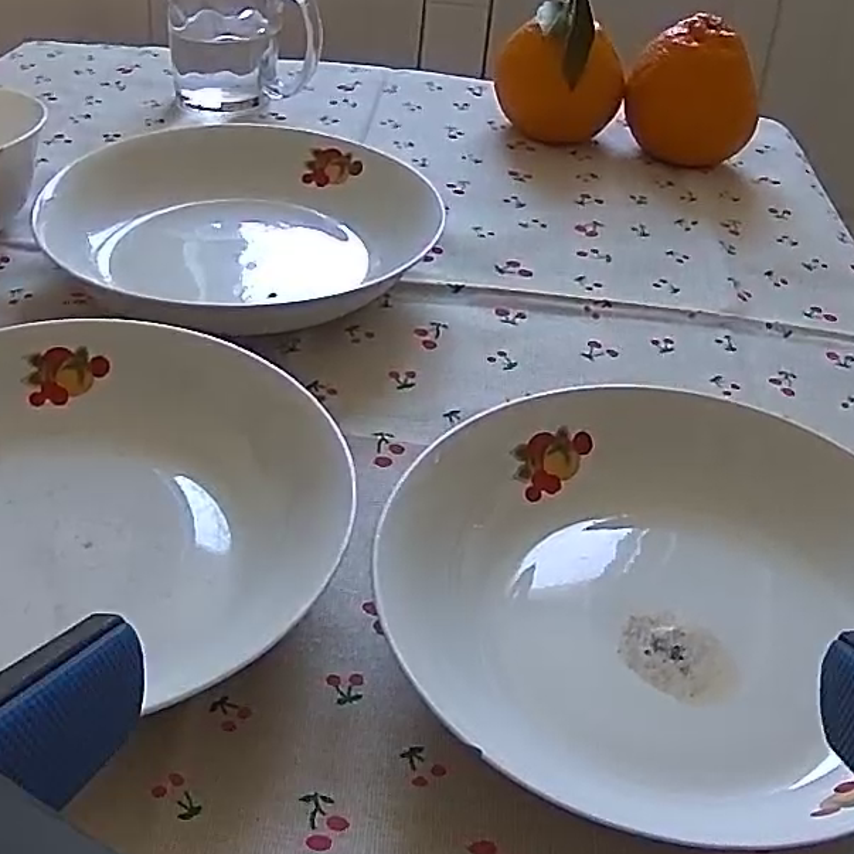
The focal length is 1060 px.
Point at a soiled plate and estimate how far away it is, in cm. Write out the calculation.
Position in the image: (241, 231)
Opposite edges: (34, 228), (442, 228)
Size in the image = 442 − 34 = 408 px
Actual size ≈ 18.0 cm
Distance from the camera = focal length × actual size ÷ size in the image = 1060 × 18.0 ÷ 408 = 46.8 cm
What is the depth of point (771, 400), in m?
0.430
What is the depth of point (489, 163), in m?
0.592
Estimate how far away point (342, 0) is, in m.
1.306
